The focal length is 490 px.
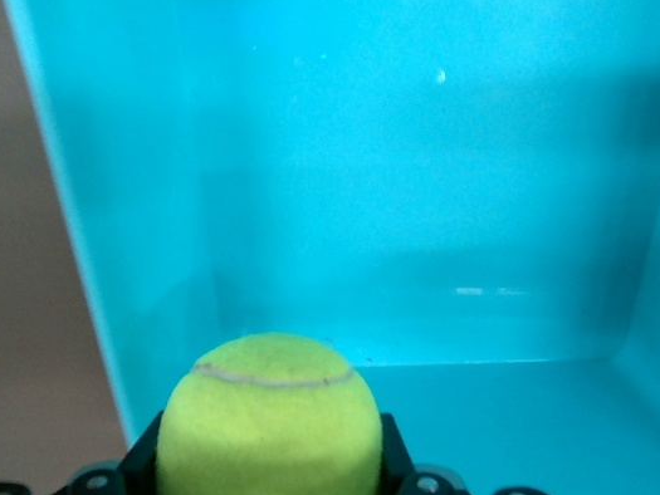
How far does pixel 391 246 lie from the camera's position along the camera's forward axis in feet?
0.826

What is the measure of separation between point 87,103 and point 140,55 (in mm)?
44

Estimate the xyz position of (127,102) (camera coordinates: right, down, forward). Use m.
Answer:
(-0.069, -0.049, 0.163)

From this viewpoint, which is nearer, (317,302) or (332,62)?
(332,62)

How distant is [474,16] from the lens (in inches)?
8.35

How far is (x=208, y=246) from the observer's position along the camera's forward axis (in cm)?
24.7

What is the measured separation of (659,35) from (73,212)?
9.57 inches

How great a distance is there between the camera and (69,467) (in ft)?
1.002

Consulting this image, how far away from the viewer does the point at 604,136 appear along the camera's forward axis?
0.232 metres

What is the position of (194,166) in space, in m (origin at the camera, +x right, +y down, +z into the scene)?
(-0.064, -0.038, 0.227)

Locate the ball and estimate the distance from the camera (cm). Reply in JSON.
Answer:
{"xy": [272, 446], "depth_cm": 11.2}

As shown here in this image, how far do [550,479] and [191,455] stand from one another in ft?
0.565

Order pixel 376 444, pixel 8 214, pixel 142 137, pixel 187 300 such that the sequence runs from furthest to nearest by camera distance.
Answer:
pixel 8 214
pixel 187 300
pixel 142 137
pixel 376 444

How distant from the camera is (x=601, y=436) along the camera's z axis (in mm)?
235

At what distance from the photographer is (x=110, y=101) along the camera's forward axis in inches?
5.99

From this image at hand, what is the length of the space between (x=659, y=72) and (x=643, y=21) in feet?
0.077

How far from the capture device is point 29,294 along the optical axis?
0.258m

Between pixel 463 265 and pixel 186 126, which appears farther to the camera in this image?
pixel 463 265
